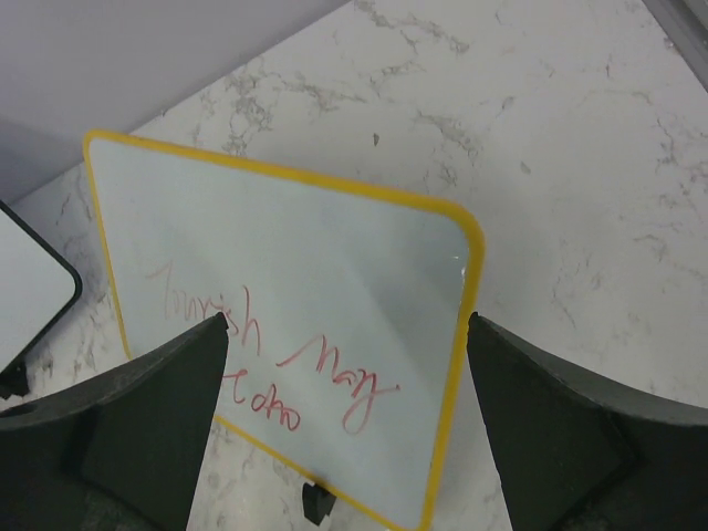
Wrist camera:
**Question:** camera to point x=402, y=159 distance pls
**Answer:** 36.9cm.

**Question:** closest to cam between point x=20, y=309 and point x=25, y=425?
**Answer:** Point x=25, y=425.

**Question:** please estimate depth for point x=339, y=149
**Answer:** 40.0cm.

